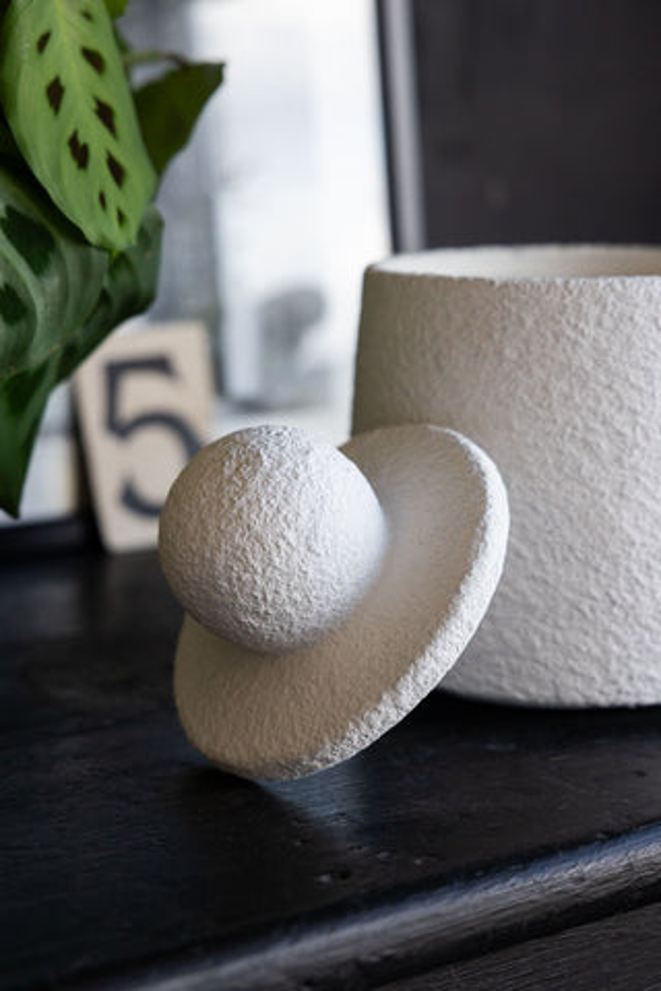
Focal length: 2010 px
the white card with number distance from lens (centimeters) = 96.3
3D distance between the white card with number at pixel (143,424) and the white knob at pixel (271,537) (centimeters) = 38.5
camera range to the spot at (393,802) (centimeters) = 61.8
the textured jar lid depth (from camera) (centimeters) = 60.0
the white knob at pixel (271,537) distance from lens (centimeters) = 58.8
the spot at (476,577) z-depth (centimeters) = 59.1
